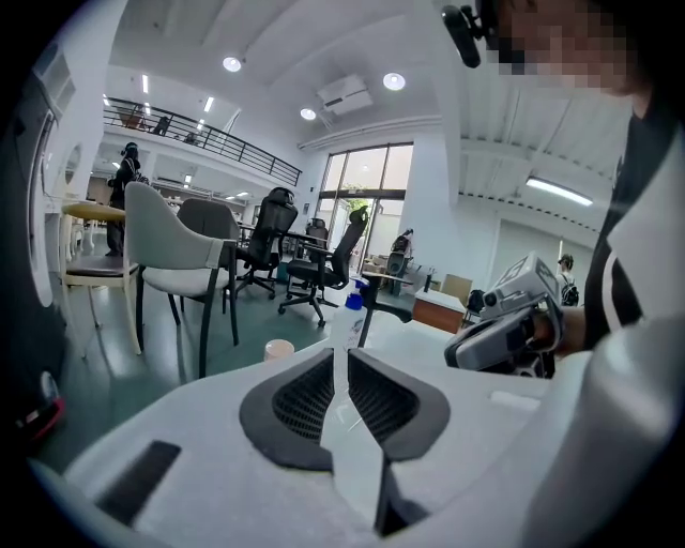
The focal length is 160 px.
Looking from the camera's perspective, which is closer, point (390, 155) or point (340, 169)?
point (390, 155)

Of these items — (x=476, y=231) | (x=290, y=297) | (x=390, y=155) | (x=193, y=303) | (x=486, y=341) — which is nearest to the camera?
(x=486, y=341)

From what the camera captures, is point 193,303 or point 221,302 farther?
point 221,302

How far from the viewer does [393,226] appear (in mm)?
4591

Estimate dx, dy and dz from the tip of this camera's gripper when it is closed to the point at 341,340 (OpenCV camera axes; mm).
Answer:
(-10, 66, 154)

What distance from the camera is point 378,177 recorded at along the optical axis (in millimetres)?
4805

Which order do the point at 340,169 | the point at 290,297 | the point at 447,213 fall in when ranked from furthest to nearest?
the point at 340,169, the point at 447,213, the point at 290,297

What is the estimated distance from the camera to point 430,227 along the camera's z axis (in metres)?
3.662

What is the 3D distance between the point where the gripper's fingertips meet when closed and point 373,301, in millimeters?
221

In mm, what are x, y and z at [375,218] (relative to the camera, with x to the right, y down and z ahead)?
(1020, -1676, 4949)

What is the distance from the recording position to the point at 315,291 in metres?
1.624

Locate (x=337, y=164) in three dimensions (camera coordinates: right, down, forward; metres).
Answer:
(-0.213, -4.273, 5.744)

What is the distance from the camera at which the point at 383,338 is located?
42.7cm

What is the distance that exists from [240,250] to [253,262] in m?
0.173

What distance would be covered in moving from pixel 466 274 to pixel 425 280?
1.022 metres

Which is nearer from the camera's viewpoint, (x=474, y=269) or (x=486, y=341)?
(x=486, y=341)

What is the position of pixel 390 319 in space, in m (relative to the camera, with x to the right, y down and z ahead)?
(0.170, 0.173, 0.557)

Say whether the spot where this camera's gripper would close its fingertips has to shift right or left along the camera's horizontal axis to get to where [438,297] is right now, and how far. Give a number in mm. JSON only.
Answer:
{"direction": "right", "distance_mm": 874}

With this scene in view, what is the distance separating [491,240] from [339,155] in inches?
235.80

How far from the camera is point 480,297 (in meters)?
2.784

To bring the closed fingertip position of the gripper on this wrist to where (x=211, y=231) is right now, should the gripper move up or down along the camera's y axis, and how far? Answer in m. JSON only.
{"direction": "up", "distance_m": 0.301}

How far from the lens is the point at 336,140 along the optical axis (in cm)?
501.9

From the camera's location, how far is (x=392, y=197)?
4522 mm

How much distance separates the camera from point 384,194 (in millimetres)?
4663

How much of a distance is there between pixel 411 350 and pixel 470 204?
4338 mm

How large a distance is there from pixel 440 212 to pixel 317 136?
5.706 m

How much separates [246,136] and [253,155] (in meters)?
0.722
